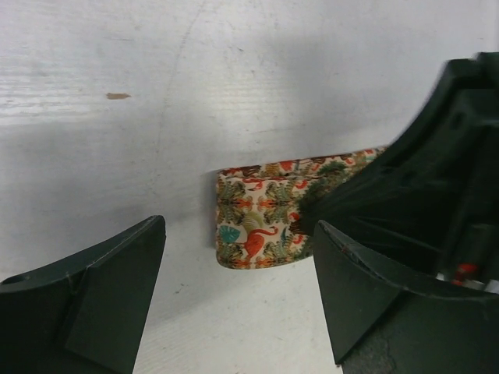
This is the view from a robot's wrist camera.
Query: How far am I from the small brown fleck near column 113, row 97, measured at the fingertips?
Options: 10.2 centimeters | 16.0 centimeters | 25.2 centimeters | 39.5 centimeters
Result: 10.2 centimeters
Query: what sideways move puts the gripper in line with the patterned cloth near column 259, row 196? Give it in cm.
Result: right: 1.1 centimeters
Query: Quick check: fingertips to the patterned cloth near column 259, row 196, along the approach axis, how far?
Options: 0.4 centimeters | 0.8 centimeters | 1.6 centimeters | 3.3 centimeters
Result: 3.3 centimeters
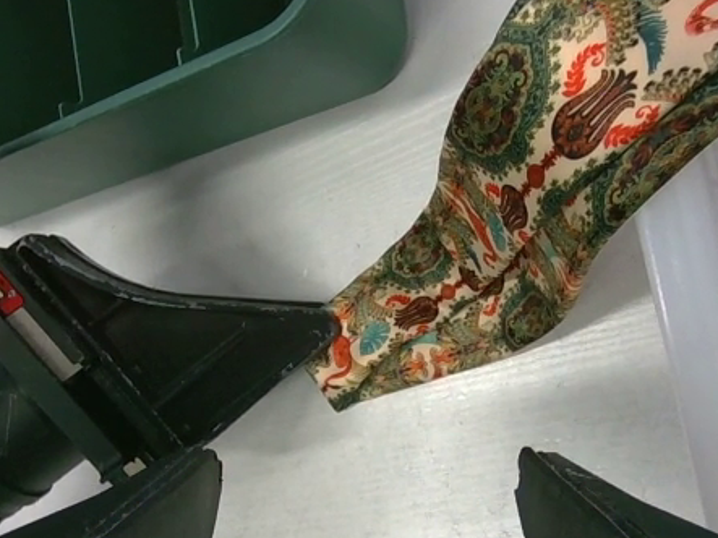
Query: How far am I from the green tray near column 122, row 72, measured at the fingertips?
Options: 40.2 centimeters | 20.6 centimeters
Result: 20.6 centimeters
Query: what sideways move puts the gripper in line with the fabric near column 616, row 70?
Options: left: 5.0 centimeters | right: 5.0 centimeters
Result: right: 5.0 centimeters
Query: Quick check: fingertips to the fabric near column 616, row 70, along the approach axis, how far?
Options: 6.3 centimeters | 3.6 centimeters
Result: 3.6 centimeters
